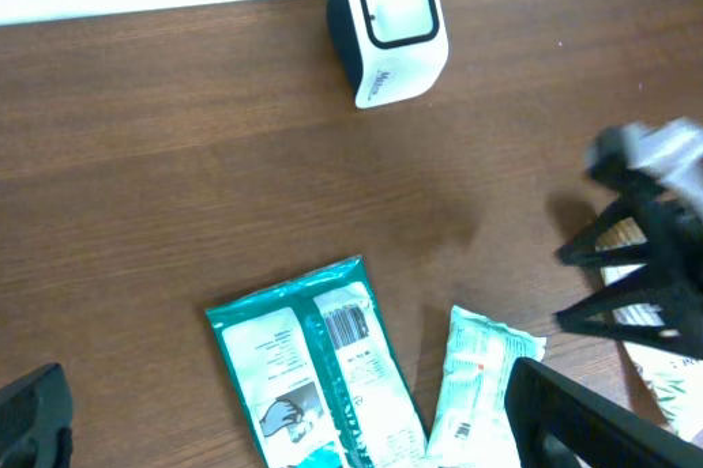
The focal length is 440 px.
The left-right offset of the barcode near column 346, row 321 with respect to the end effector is five centimetres to the right.
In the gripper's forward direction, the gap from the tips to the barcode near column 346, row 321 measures twenty-three centimetres.
